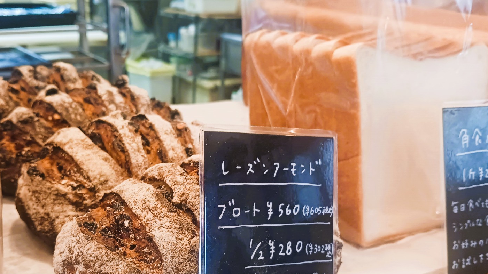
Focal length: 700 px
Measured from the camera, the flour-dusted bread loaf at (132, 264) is 37.8 cm away.
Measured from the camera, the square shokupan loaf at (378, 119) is 46.9 cm away.
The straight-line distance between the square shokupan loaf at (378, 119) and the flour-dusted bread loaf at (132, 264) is 19.9 cm.
